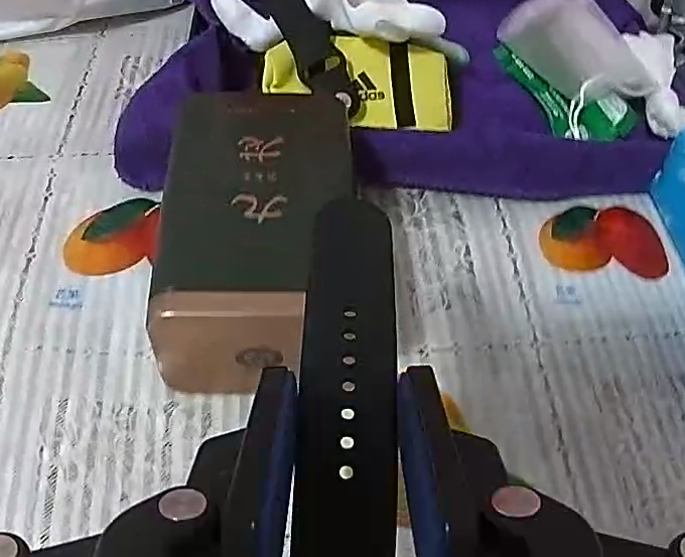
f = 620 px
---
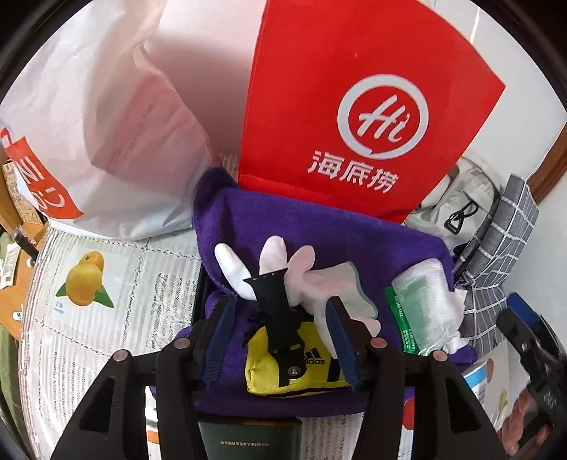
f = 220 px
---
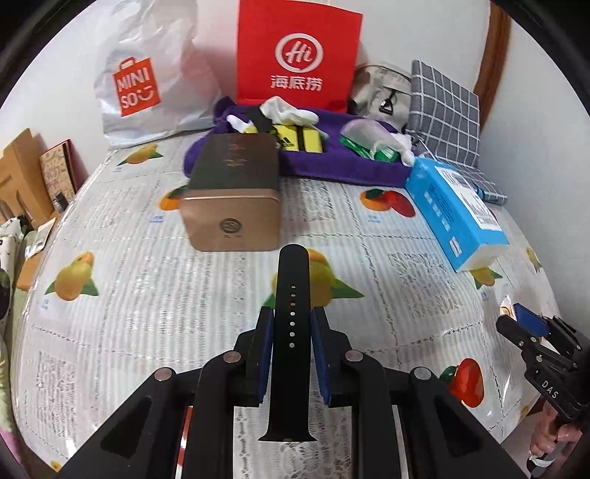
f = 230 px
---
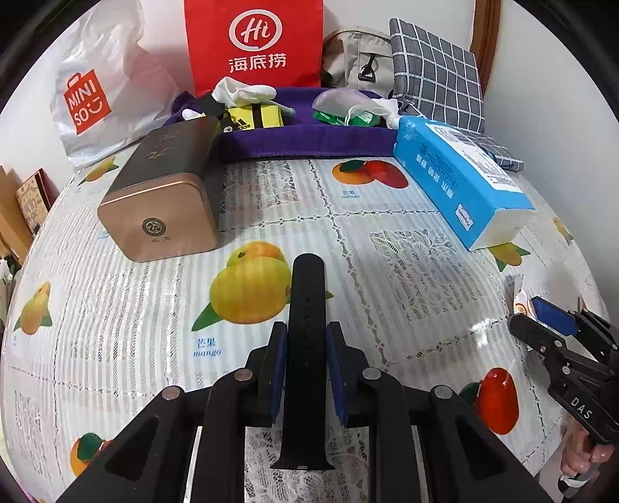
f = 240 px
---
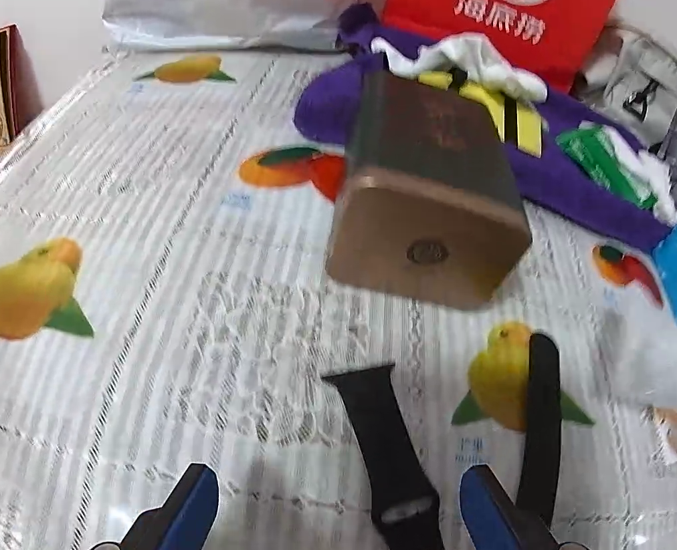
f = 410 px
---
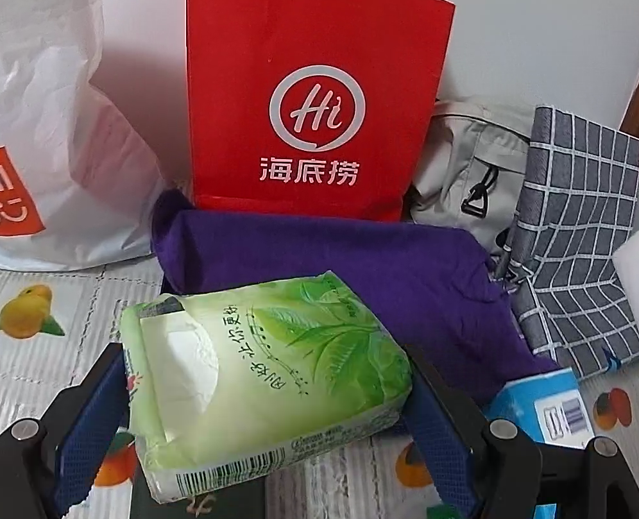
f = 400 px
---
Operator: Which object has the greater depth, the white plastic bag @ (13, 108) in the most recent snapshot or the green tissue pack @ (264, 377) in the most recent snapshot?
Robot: the white plastic bag
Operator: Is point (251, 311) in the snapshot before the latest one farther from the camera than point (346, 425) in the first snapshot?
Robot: yes
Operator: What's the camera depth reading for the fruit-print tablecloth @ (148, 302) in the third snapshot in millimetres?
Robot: roughly 161 mm
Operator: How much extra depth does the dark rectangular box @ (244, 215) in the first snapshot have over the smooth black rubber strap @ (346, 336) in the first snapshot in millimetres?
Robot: roughly 98 mm
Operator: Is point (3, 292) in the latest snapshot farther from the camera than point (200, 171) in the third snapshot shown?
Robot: yes
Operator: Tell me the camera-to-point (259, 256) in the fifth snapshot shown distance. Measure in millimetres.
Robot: roughly 198 mm
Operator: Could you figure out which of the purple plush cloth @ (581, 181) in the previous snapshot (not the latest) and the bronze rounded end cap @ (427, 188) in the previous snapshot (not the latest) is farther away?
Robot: the purple plush cloth
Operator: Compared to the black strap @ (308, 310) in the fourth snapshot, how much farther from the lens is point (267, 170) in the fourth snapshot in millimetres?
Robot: roughly 91 mm
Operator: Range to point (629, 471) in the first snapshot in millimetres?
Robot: roughly 249 mm
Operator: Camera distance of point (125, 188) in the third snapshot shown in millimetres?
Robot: roughly 247 mm
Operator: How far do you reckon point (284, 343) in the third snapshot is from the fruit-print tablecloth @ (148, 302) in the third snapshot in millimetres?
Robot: roughly 128 mm
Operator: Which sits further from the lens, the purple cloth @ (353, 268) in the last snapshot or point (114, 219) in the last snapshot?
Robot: the purple cloth @ (353, 268) in the last snapshot
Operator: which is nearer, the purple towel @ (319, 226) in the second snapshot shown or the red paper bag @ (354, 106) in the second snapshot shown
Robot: the red paper bag
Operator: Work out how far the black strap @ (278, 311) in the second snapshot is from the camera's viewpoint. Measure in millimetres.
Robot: roughly 153 mm
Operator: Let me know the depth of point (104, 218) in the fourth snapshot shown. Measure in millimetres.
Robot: roughly 114 mm
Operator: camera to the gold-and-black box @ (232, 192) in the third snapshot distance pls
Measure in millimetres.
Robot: roughly 159 mm
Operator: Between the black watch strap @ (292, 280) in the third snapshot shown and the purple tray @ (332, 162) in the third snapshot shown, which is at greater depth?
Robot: the purple tray
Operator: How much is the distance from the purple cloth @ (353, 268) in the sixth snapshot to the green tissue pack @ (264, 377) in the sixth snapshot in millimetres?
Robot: roughly 328 mm
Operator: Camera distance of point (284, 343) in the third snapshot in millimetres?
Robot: roughly 109 mm
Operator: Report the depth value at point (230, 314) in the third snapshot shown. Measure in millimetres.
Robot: roughly 166 mm
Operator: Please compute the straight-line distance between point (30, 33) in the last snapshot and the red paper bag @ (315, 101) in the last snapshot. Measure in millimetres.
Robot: roughly 236 mm
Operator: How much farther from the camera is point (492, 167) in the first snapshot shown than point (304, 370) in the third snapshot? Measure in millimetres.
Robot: 218 mm
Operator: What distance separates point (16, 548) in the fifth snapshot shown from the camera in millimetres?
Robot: roughly 92 mm
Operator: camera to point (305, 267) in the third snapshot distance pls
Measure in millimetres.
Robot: roughly 143 mm
